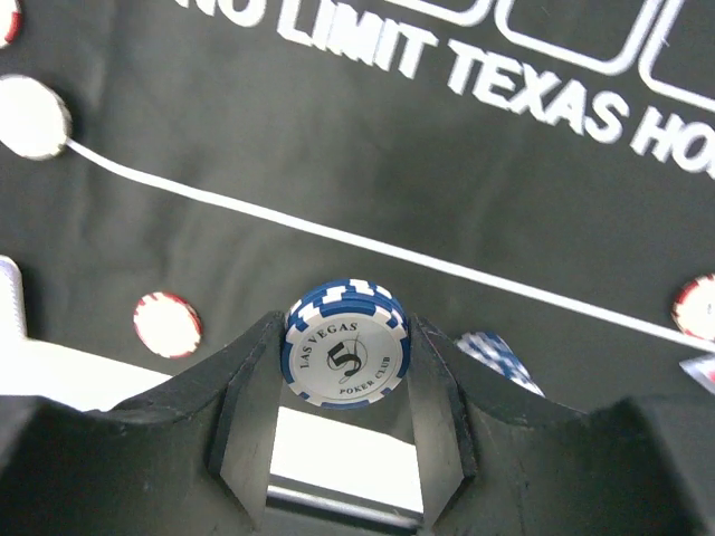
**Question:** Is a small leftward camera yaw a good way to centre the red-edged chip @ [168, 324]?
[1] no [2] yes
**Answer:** 2

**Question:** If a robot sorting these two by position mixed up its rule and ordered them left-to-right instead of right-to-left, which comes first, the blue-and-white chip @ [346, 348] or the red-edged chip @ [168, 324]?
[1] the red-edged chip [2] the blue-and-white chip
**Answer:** 1

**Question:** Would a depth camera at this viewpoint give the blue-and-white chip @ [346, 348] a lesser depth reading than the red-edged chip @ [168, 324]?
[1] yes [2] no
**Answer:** 1

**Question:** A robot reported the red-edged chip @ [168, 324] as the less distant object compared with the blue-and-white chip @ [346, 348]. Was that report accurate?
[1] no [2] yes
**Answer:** 1

